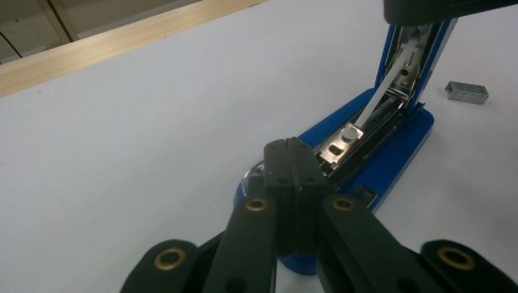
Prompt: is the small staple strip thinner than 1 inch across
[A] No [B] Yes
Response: B

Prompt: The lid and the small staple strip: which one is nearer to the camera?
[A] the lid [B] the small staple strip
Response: A

